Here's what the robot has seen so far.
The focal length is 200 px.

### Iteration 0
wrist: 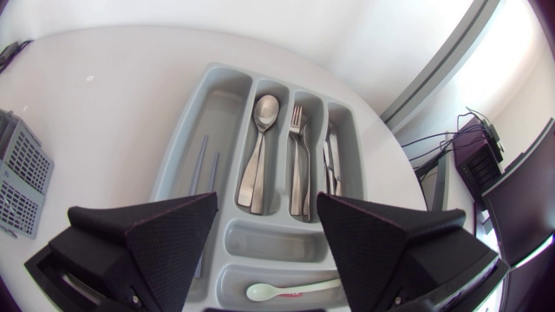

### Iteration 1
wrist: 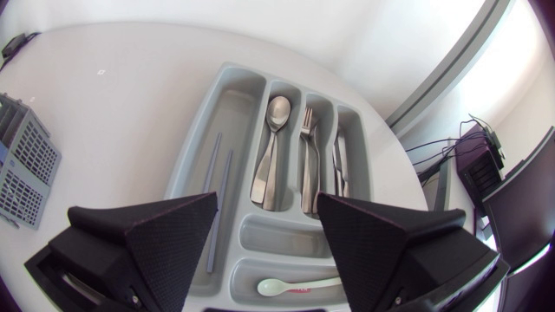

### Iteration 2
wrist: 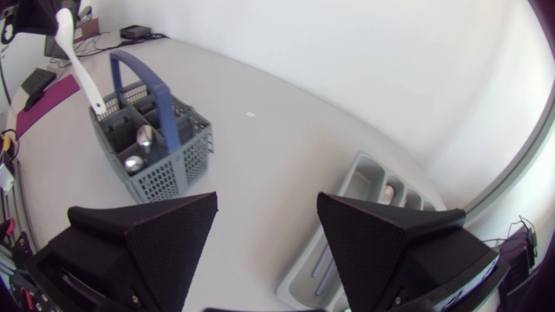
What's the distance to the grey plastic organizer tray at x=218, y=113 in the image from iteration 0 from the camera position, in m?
0.33
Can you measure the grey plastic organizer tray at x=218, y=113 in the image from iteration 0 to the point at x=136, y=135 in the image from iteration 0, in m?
0.14
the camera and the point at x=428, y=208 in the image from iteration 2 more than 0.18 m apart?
Yes.
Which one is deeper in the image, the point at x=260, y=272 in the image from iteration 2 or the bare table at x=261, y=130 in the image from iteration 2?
bare table at x=261, y=130 in the image from iteration 2
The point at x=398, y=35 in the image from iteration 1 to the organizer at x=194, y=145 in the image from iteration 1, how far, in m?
0.68
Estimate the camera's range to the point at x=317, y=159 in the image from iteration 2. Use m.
0.46
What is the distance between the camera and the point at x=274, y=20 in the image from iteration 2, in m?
0.60
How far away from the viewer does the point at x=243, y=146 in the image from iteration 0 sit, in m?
0.25
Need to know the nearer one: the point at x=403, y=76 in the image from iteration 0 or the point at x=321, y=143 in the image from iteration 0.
point at x=321, y=143 in the image from iteration 0
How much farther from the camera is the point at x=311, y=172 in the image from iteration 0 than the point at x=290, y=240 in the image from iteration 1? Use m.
0.06
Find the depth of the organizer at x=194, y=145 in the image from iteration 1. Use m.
0.25
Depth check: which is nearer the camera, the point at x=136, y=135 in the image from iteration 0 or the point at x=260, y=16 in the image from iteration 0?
point at x=136, y=135 in the image from iteration 0
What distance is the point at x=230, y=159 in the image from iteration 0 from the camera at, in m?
0.26
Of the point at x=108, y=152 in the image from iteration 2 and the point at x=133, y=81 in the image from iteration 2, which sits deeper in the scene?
point at x=133, y=81 in the image from iteration 2
